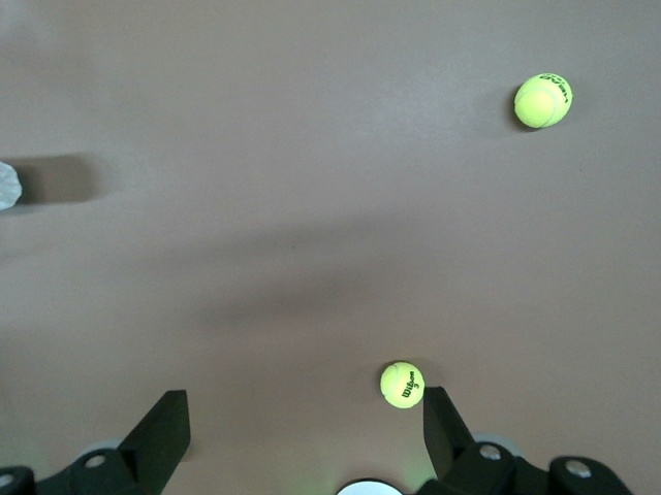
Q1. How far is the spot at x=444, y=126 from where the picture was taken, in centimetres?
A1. 57.1

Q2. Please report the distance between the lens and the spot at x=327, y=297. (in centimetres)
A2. 64.7

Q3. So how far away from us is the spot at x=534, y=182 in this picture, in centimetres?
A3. 57.6

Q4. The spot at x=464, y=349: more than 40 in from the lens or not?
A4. No

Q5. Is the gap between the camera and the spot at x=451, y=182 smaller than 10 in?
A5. No

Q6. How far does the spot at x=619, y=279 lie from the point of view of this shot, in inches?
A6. 23.4

